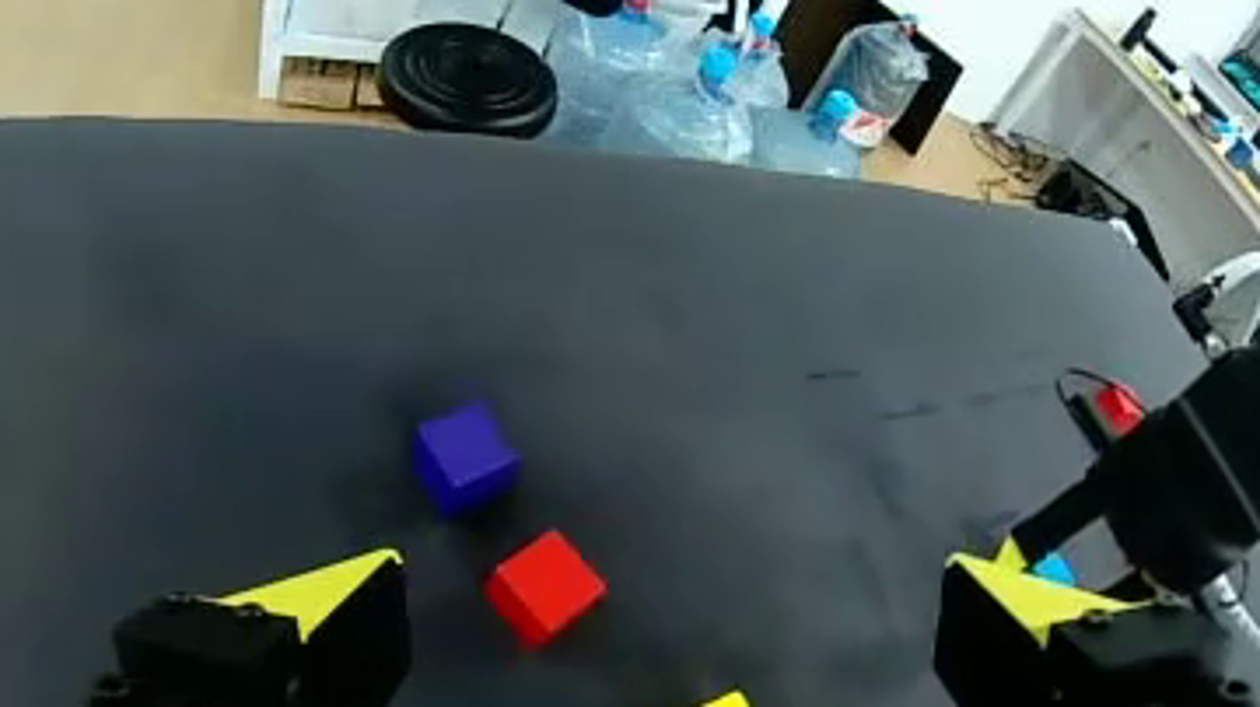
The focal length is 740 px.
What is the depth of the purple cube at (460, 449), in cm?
28.6
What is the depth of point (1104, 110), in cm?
279.4
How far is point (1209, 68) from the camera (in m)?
2.45
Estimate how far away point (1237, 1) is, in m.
2.33
